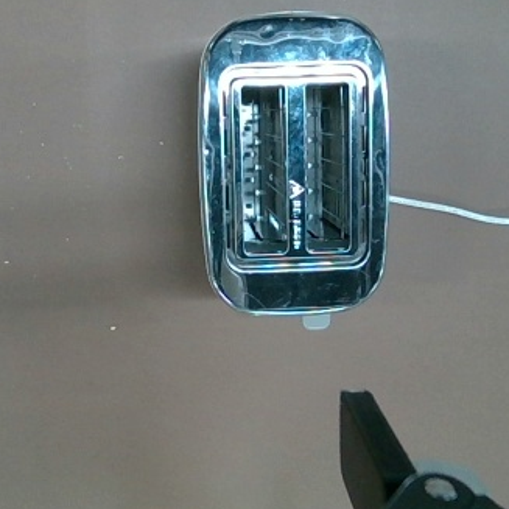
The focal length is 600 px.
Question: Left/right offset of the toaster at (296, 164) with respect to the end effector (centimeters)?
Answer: 9.0 cm right.

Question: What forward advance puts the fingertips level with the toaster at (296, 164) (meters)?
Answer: That'd be 0.335 m.

